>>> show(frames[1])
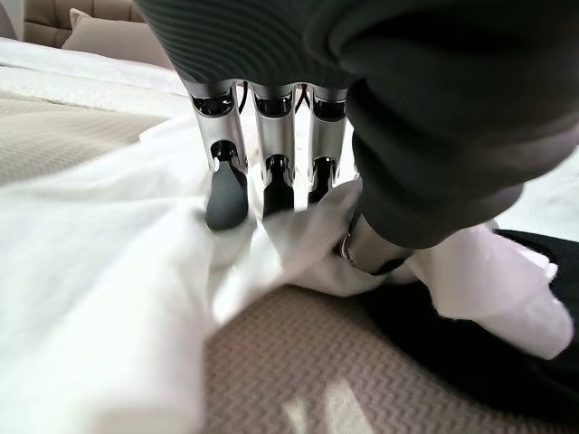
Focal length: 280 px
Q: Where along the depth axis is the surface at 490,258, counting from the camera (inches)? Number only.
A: 3.2
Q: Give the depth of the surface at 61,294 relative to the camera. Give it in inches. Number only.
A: 3.7
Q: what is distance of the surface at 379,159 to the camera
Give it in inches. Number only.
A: 2.4
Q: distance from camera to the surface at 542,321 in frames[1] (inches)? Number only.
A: 3.2
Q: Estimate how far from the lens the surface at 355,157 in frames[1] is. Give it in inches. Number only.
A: 2.8
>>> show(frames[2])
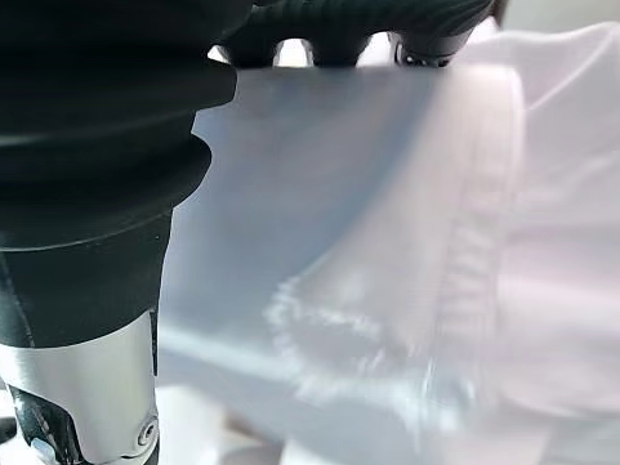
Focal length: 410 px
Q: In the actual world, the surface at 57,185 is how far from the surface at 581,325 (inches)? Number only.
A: 6.4
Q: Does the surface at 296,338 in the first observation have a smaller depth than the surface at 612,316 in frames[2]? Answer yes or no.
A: Yes.
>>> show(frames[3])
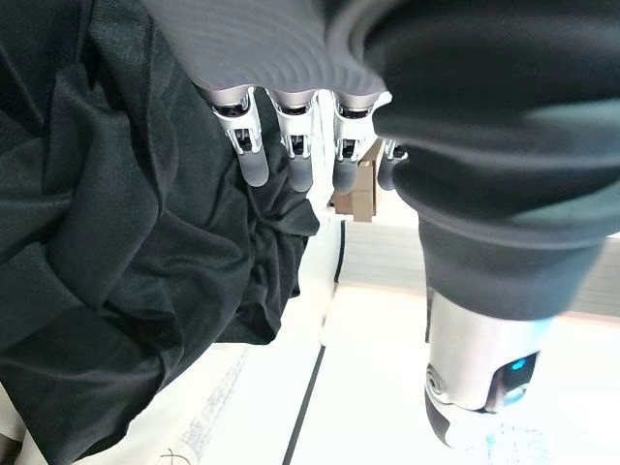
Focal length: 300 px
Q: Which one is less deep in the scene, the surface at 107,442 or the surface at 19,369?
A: surface at 19,369
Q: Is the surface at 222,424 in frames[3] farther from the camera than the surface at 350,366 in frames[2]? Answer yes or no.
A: Yes.
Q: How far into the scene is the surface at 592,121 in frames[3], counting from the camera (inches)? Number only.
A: 1.6
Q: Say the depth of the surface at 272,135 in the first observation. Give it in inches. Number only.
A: 4.8
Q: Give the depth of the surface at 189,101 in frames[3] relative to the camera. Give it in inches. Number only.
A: 10.3
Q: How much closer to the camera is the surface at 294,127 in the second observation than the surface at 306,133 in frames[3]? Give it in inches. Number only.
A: 1.0
